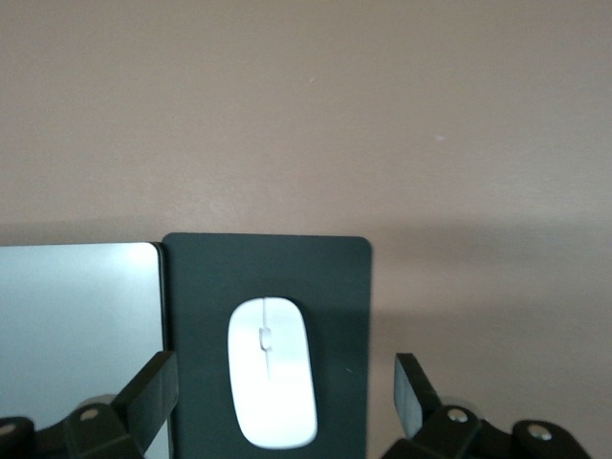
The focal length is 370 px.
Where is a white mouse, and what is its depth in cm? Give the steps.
Pixel: (273, 373)
Endpoints: (229, 379), (310, 368)
Size in the image = √((310 - 229)² + (379 - 368)²) = 82 px
Real size ≈ 6.0 cm
Distance from the camera = focal length · real size / size in the image = 370 · 6.0 / 82 = 27.1 cm
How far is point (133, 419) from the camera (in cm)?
11.5
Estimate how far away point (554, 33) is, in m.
0.260
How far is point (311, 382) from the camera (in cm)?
27.0
